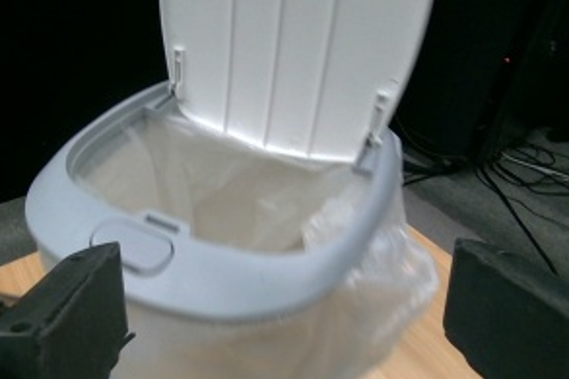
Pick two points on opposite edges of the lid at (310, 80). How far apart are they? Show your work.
Actual size ~ 15.6 cm
Endpoints: (171, 80), (406, 80)
Size in pixels = 406 - 171 = 235 px
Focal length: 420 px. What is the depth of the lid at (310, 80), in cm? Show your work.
Depth = focal length * actual size / size in pixels = 420 * 15.6 / 235 = 27.9 cm
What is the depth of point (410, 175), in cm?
172.3
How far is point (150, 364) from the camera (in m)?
0.218
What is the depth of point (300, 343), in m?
0.208
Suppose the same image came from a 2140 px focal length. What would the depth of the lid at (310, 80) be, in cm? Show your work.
Depth = focal length * actual size / size in pixels = 2140 * 15.6 / 235 = 142.1 cm
